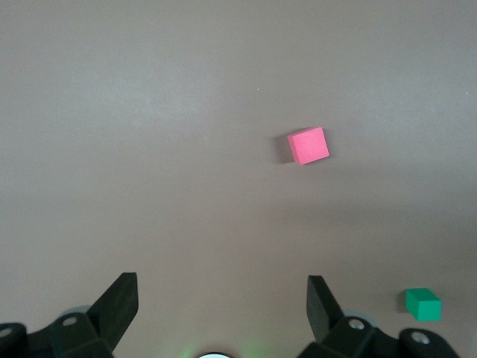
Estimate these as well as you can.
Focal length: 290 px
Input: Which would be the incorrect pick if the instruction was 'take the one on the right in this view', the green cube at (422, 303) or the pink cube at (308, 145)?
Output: the pink cube
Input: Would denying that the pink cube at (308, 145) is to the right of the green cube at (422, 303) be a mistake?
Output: no
